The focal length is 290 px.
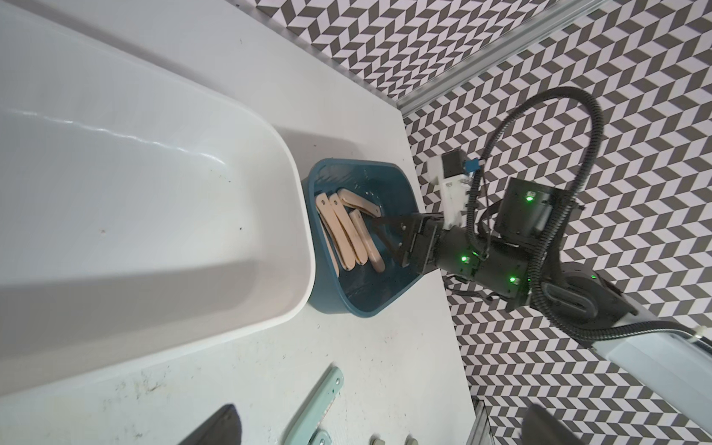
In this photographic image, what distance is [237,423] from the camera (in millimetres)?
88

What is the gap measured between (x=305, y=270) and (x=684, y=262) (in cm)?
66.5

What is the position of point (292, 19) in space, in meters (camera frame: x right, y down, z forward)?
(-0.088, -0.269, 0.444)

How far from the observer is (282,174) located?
0.271 m

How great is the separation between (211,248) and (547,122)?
663 mm

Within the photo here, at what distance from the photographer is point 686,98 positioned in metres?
0.472

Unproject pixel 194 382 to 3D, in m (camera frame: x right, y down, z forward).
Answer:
(-0.124, 0.116, 0.217)

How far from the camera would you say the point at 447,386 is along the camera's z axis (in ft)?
1.846

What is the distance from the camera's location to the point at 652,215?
501 millimetres

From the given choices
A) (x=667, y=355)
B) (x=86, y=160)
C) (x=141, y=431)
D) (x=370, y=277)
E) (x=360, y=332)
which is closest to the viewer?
(x=141, y=431)

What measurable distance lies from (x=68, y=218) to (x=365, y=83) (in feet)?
1.841

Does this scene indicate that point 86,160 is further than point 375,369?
No

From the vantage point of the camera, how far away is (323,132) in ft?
1.463

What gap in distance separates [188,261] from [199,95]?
0.119m

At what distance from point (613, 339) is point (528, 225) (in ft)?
0.423

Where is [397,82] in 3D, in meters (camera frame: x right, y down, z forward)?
(0.099, -0.292, 0.674)

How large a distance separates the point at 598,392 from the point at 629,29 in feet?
2.163

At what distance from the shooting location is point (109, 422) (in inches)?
6.90

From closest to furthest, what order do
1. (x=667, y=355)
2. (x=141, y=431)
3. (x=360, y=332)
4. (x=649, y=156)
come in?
1. (x=141, y=431)
2. (x=667, y=355)
3. (x=360, y=332)
4. (x=649, y=156)

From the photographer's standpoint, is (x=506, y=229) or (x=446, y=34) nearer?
(x=506, y=229)

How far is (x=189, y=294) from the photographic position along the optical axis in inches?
9.12

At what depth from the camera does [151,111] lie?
21.9cm

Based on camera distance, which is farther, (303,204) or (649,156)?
(649,156)
